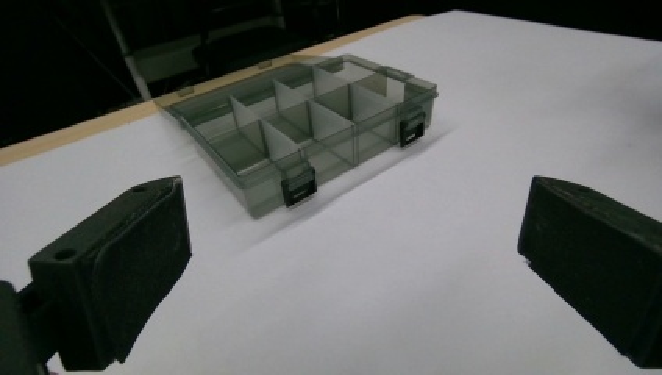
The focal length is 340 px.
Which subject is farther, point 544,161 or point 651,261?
point 544,161

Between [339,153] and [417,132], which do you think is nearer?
[339,153]

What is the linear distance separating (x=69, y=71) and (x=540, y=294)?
5.856 ft

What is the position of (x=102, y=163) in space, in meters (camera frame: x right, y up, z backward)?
(-0.214, 0.022, -0.316)

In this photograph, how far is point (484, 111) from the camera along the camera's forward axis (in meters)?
0.342

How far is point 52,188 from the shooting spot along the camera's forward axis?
0.290 metres

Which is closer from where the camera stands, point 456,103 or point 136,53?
point 456,103

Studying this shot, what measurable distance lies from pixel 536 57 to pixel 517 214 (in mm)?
321

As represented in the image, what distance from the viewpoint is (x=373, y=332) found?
174mm

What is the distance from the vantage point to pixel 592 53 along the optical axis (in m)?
0.440

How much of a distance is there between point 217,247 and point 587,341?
213mm

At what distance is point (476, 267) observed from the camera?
19.9 cm

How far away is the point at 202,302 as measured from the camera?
0.194 m

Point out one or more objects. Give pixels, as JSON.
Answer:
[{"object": "compartment box", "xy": [313, 133]}]

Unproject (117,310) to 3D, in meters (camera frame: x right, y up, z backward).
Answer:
(-0.040, -0.023, -0.063)

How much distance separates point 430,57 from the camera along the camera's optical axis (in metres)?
0.470

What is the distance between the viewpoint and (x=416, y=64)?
0.450m

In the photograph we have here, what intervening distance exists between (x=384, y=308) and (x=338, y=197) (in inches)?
3.76
